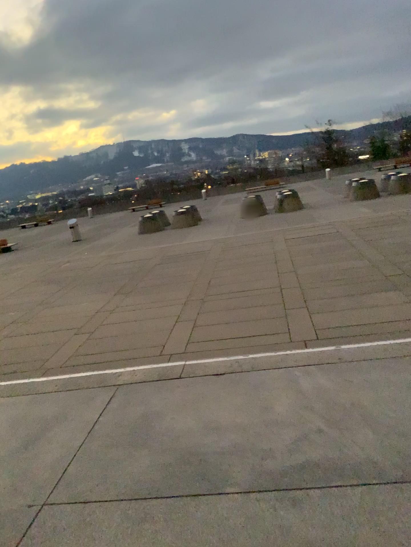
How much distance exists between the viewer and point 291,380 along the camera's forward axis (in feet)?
11.1

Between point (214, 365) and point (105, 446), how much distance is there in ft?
4.13

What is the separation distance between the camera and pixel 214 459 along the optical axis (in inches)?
102

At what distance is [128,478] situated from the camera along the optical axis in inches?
100

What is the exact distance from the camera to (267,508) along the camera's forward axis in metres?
2.16

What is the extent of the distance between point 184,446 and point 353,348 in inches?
63.8

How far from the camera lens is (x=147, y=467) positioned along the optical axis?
261cm

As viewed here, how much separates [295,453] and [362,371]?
42.2 inches

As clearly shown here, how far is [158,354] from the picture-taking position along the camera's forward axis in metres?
4.53

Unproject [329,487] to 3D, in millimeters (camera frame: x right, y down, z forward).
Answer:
(611, 1074, 2221)

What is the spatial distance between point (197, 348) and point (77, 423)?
155 cm

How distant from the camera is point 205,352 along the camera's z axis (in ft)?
14.5

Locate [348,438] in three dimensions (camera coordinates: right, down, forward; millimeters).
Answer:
(815, 964, 2568)

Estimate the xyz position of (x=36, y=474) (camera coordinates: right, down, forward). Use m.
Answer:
(-1.01, 1.24, 2.72)

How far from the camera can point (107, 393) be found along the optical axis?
3.65m

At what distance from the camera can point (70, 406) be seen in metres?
3.52
